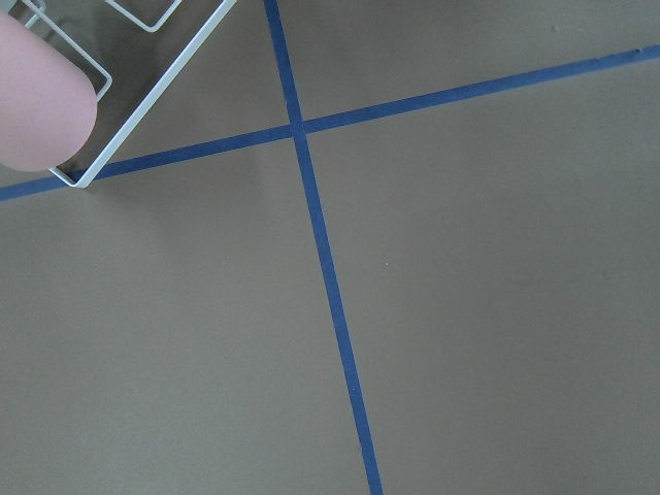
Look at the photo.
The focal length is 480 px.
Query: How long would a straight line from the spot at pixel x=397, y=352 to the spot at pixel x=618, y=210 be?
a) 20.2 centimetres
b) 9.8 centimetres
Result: a)
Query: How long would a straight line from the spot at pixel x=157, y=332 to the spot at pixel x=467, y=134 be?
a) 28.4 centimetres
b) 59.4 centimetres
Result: a)
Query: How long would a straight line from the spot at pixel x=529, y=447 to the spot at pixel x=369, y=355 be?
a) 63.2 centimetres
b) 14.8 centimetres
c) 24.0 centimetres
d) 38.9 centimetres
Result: b)
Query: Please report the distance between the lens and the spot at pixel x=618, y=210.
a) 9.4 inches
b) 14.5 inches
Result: b)
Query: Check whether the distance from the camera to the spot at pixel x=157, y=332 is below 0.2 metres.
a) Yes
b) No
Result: b)
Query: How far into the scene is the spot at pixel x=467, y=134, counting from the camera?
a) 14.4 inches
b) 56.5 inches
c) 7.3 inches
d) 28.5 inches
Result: a)
